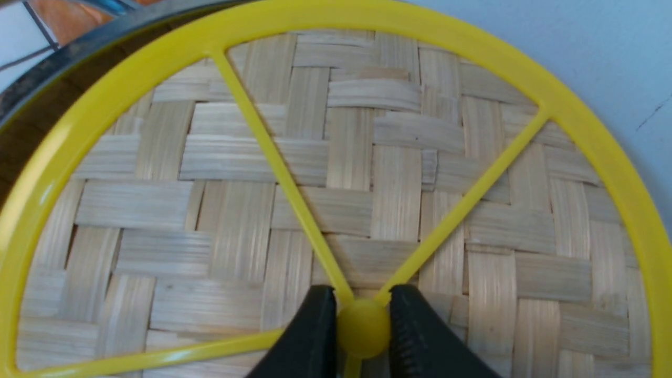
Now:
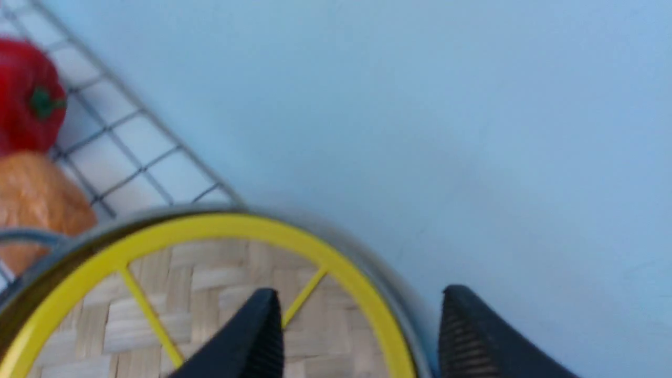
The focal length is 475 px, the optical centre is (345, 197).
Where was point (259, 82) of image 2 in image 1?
out of view
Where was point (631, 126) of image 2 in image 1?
out of view
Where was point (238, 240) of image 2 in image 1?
[403, 41]
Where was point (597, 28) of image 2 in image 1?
out of view
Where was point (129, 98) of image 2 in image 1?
out of view
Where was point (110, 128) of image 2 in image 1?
out of view
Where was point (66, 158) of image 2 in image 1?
out of view
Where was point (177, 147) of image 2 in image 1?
out of view
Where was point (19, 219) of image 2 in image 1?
out of view
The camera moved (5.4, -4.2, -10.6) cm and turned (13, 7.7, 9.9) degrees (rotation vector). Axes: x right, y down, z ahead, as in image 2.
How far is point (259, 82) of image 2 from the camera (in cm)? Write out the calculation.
In image 1: out of view, so can't triangulate
Estimated depth ≈ 30.9 cm
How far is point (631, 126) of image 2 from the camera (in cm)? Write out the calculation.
In image 1: out of view, so can't triangulate
Estimated depth ≈ 18.0 cm
